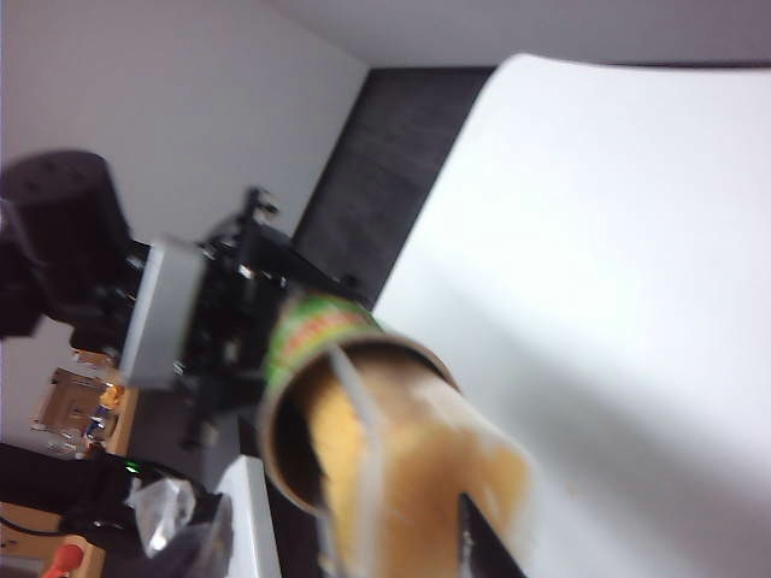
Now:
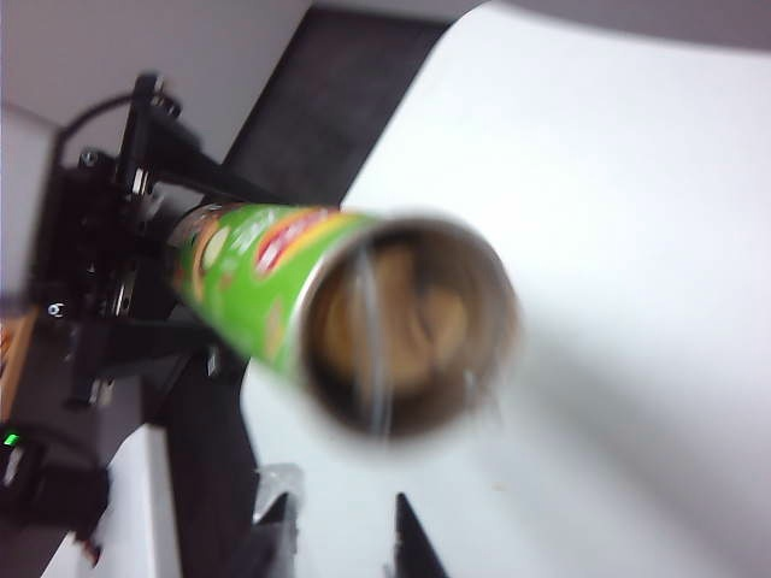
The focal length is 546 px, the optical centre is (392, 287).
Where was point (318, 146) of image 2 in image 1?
[386, 195]
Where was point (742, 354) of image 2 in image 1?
out of view
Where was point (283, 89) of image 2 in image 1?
[351, 146]
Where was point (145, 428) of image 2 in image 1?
[242, 458]
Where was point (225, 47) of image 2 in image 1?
[296, 114]
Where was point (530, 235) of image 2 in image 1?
[574, 260]
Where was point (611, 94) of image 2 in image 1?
[639, 125]
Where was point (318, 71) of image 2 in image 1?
[382, 126]
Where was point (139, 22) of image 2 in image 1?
[219, 101]
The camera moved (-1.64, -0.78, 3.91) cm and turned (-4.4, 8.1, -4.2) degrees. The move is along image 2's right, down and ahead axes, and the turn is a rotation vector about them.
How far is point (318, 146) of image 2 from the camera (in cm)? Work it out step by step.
Same point in image 1: (386, 195)
Lens distortion: small
With the camera's turn undone = (386, 195) rotated by (4.4, -8.1, 4.2) degrees = (316, 147)
Disparity in x = 316 - 318 = -2 px, too small to triangulate
Depth ≈ 246.2 cm
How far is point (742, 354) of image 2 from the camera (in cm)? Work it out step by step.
Same point in image 1: out of view, so can't triangulate
Depth ≈ 24.4 cm
